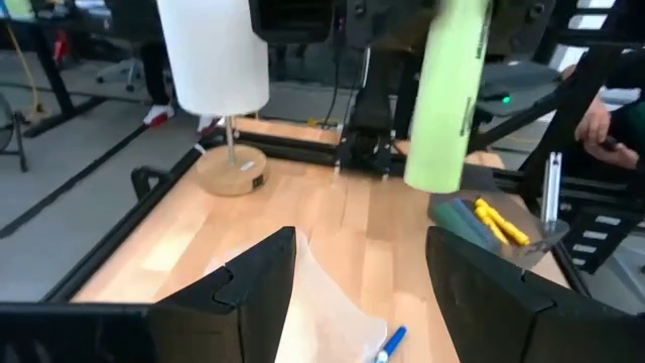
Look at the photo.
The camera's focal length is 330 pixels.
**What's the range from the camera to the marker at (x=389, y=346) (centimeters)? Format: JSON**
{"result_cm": 40.8}

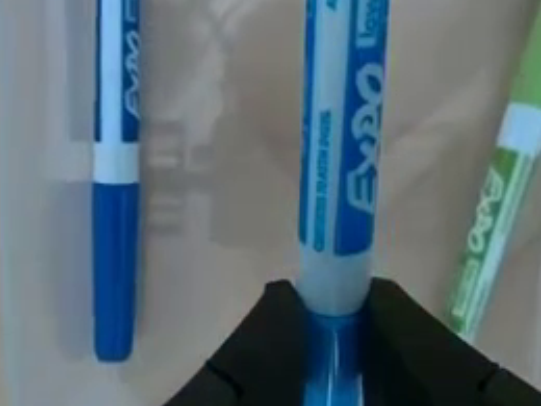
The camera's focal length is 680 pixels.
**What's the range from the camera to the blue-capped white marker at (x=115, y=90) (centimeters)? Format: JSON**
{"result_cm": 16.5}

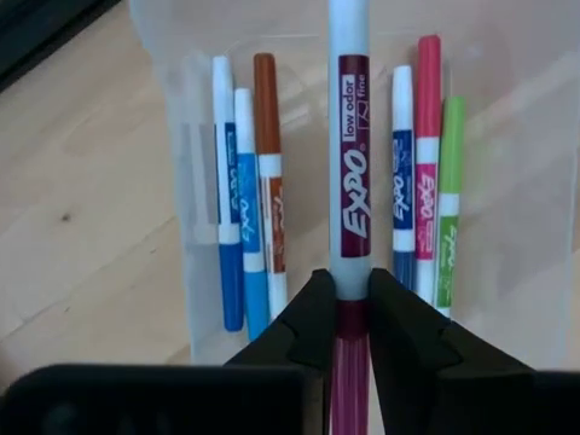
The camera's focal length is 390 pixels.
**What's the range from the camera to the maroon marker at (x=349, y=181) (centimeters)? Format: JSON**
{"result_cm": 9.3}

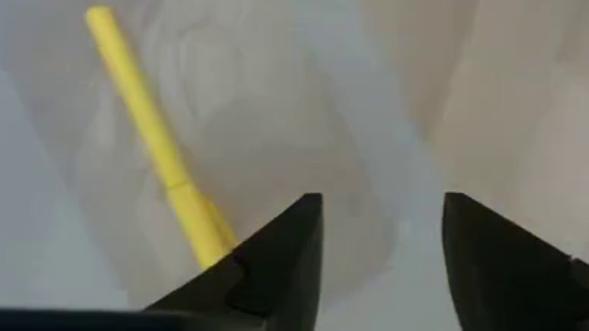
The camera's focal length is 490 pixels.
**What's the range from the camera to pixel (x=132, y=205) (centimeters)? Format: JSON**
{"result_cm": 21.1}

